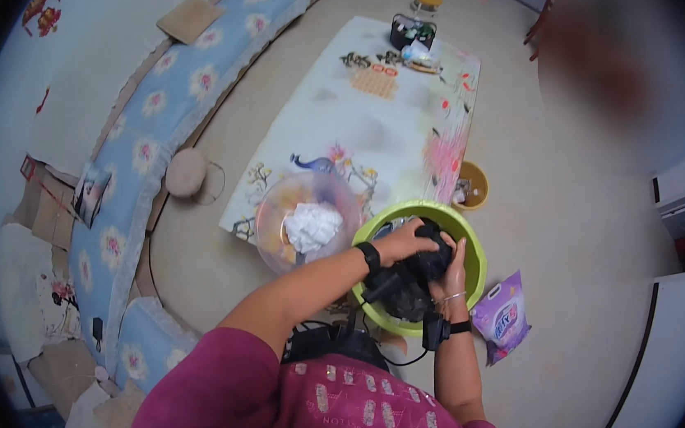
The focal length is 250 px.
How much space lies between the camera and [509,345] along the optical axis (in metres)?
1.015

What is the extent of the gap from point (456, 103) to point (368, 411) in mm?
1180

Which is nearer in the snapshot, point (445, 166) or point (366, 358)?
point (366, 358)

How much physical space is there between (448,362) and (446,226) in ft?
1.490

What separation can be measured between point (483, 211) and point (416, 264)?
87.7 cm

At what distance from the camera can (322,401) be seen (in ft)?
0.667

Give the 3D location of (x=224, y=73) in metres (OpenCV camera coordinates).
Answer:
(-0.745, -0.878, 1.286)

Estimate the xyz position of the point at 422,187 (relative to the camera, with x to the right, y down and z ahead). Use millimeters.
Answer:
(298, -100, 913)

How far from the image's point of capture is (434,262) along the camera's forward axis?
0.453 meters

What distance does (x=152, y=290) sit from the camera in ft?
3.868

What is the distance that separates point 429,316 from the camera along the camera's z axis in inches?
15.49

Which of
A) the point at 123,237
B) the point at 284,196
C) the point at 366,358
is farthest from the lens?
the point at 123,237

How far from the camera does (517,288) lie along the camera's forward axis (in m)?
1.072

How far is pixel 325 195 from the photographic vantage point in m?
0.919

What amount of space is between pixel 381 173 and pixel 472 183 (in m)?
0.588

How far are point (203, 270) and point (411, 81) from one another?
58.99 inches

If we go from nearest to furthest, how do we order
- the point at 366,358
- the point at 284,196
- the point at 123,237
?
1. the point at 366,358
2. the point at 284,196
3. the point at 123,237

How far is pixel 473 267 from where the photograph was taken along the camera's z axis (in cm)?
67.4

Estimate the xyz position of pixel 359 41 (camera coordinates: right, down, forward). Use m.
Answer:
(0.083, -0.902, 1.096)

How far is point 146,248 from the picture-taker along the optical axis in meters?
1.223

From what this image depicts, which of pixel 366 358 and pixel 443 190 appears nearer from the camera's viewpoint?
pixel 366 358

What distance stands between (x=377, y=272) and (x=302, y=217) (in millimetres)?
499
